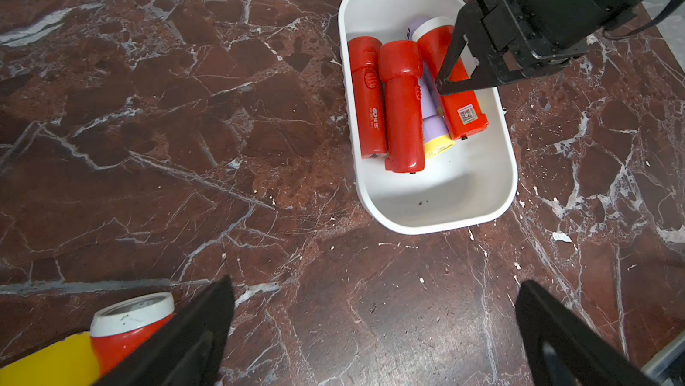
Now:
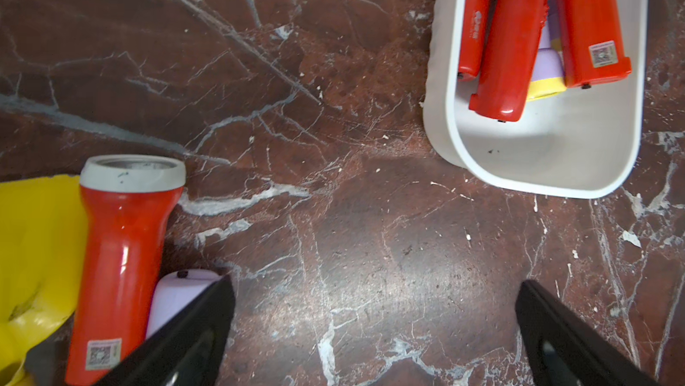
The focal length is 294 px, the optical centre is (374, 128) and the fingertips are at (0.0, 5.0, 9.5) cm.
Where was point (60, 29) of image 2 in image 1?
[61, 217]
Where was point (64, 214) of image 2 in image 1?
[78, 367]
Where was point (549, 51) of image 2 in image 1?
[435, 117]
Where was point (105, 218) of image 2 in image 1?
[113, 359]
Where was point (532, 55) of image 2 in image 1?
[418, 127]
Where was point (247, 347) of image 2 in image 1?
out of view
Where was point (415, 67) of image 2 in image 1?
[344, 157]
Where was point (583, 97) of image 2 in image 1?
[478, 139]
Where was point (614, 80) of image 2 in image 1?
[480, 130]
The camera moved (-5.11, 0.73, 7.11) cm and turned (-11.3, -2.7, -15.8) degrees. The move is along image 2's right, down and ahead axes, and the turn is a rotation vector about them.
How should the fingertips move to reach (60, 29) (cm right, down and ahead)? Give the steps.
In image 1: (61, 217)
Lens distortion: small, but non-square pixels can throw off triangulation
Depth by eye: about 18.9 cm
Right of the camera: about -20.2 cm
Down from the camera: about -6.0 cm
From the fingertips = (right, down, depth) - fingertips = (-20.2, -6.0, 18.9) - (0.0, 5.0, 9.5) = (-20.2, -11.0, 9.4) cm
Would closing now pinch that exact spot? no
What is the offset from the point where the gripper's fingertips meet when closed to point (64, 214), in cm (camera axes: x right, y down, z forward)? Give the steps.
In image 1: (78, 367)
Lens distortion: small
With the camera's turn undone = (78, 367) rotated by (11.3, 2.7, 15.8) degrees = (93, 205)
Shift in x = 93 - 64 = 29 px
Pixels from centre = 93 - 374 = -281 px
Depth = (focal length * move right - pixels from centre * move ahead) / shift = (294 * (-5.11) - (-281) * 7.11) / 29 = (-1502.34 - (-1997.91)) / 29 = 495.57 / 29 = 17.1 cm
Right of the camera: about -18.1 cm
Down from the camera: about 4.7 cm
From the fingertips = (right, down, depth) - fingertips = (-18.1, 4.7, 17.1) - (0.0, 5.0, 9.5) = (-18.1, -0.3, 7.6) cm
Would closing now pinch that exact spot? no
